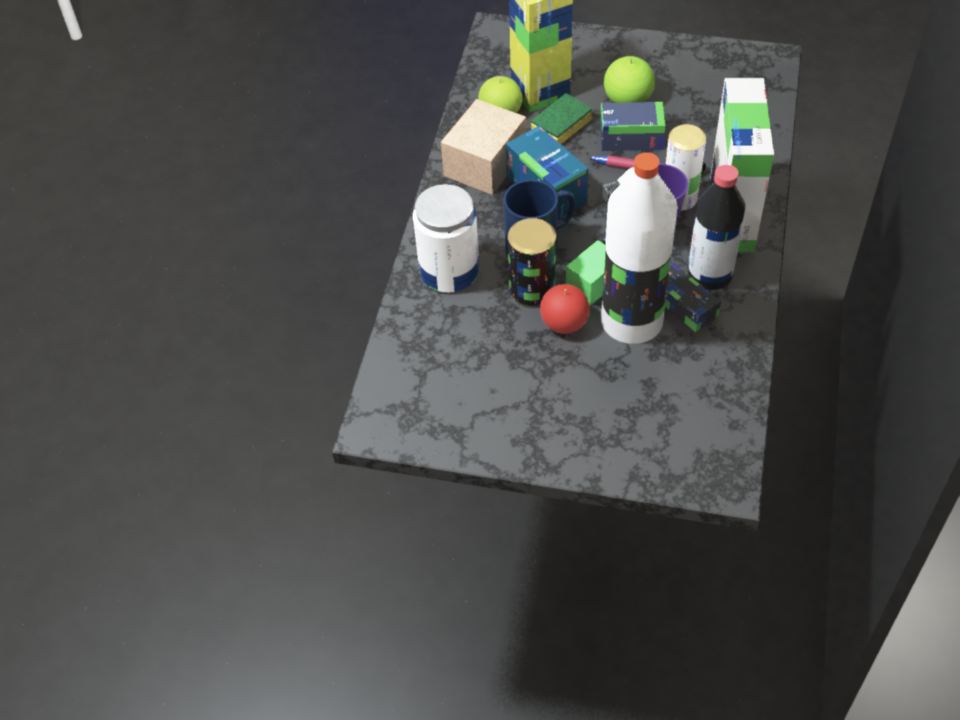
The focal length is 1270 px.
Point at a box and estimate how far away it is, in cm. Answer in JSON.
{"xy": [481, 146], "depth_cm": 193.2}
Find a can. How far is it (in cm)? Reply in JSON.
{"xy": [531, 260], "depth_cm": 175.1}
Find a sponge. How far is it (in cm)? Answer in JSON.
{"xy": [563, 117], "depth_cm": 203.3}
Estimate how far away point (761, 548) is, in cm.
231.4
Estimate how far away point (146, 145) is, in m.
3.01
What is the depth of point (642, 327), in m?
1.76
